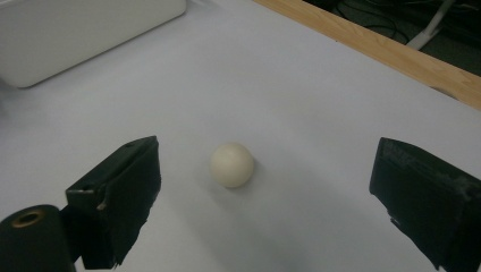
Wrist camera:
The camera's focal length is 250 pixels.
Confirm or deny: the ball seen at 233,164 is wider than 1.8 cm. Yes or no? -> yes
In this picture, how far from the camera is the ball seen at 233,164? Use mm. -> approximately 207 mm
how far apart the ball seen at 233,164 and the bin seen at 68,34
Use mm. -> approximately 260 mm
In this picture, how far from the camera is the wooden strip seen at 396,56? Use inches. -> approximately 14.6 in
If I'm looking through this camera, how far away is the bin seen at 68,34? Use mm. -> approximately 292 mm
